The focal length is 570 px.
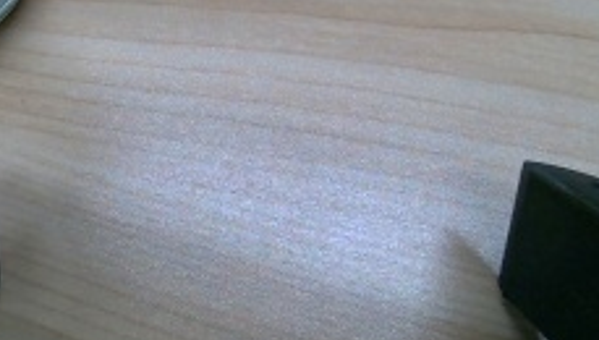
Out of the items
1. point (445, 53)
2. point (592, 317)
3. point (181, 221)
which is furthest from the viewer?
point (445, 53)

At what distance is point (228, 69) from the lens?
0.15 m

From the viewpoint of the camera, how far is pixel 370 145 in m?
0.15

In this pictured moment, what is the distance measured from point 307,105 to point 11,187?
7.7 centimetres

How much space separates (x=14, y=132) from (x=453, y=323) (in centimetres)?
11.3

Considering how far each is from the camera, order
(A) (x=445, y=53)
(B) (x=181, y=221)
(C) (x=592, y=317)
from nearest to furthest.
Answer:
1. (C) (x=592, y=317)
2. (B) (x=181, y=221)
3. (A) (x=445, y=53)

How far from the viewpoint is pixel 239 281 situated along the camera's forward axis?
127 millimetres

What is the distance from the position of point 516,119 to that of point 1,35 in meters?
0.14

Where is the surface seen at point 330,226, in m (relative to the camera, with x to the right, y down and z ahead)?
(0.007, 0.013, 0.136)

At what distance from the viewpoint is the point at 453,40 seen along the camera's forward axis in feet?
0.54

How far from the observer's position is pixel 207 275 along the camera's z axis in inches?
4.99

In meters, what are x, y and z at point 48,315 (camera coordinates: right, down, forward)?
(-0.054, 0.032, 0.117)

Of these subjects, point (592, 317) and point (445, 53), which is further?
point (445, 53)

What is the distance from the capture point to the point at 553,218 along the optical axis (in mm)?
92

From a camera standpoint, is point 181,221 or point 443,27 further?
point 443,27

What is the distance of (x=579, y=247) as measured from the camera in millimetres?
88

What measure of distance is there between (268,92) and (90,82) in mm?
47

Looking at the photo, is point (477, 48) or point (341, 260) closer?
point (341, 260)

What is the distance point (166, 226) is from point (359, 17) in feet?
0.27

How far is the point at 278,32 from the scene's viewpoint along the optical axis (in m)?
0.16

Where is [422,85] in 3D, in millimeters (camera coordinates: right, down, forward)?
(31, -23, 157)

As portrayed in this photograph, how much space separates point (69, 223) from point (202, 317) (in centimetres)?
3.8

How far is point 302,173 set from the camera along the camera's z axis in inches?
5.54
